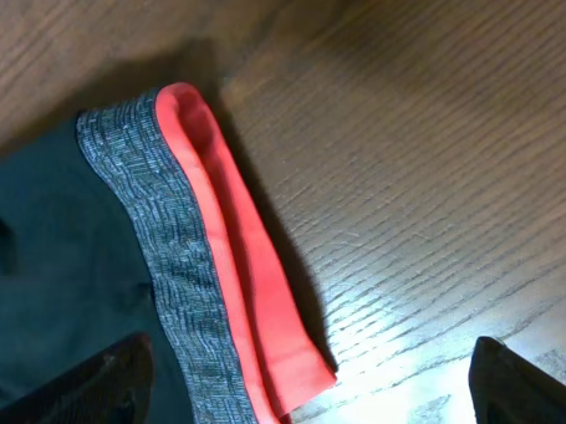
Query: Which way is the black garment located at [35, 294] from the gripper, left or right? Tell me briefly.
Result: My answer: left.
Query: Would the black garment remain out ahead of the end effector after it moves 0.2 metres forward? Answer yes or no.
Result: No
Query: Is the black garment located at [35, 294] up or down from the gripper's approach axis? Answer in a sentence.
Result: Shift down.
